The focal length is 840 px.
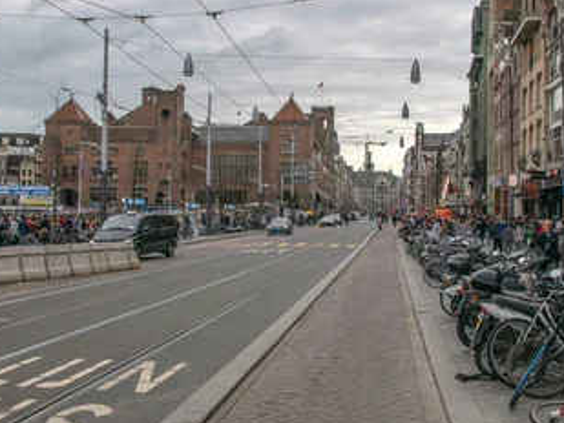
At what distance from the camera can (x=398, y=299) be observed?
1811 cm

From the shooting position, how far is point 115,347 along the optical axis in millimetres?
11078

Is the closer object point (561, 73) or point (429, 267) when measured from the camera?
point (429, 267)

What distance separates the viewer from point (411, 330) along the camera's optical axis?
523 inches

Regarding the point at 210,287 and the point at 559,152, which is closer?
the point at 210,287

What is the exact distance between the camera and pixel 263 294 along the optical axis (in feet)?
61.5

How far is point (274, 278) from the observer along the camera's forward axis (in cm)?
2332

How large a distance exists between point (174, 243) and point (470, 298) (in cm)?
2626

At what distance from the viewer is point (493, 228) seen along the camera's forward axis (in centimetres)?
3687

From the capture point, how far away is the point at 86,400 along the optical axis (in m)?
8.00

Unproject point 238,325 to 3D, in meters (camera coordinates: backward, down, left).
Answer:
(-13.49, 1.82, 0.70)

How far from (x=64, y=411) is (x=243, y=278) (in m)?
15.7

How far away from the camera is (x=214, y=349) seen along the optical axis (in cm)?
1107

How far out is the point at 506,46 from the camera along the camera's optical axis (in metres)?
68.4

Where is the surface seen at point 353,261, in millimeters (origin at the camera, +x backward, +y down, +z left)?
(-32182, 1923, -2739)

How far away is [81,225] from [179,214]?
71.6ft

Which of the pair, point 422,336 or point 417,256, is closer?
point 422,336

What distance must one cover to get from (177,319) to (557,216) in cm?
3877

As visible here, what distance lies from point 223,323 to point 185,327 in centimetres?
79

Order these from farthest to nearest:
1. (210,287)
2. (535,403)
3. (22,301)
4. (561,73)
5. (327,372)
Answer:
1. (561,73)
2. (210,287)
3. (22,301)
4. (327,372)
5. (535,403)

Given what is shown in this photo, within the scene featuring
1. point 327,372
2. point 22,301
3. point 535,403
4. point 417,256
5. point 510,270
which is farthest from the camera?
point 417,256

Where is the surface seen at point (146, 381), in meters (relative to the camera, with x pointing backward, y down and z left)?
(-8.89, 1.79, 1.41)

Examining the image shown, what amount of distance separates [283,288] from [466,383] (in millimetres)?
11395
